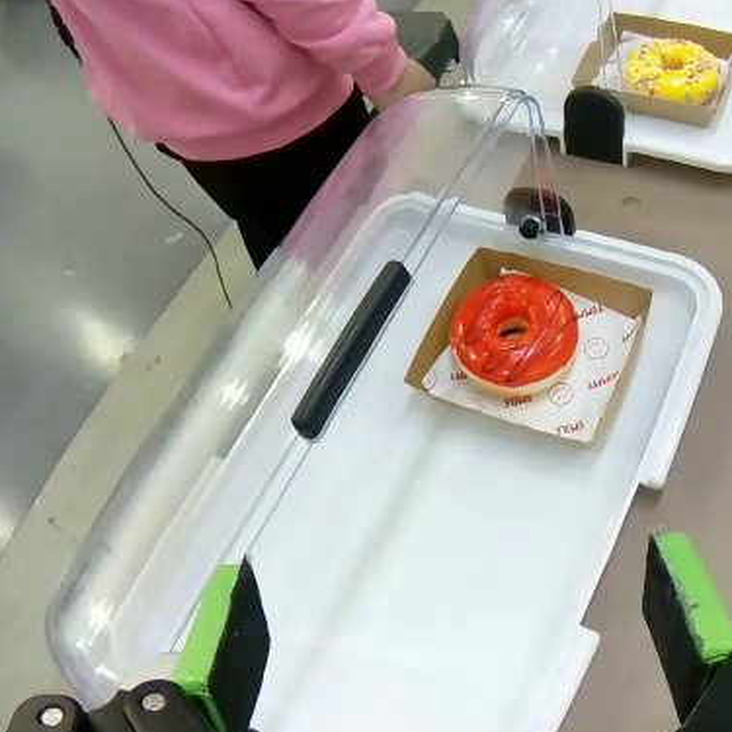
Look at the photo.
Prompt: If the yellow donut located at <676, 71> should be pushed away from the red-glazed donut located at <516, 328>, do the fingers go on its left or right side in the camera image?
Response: left

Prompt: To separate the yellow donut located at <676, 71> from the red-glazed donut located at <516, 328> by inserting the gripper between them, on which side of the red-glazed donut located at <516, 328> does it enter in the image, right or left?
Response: right

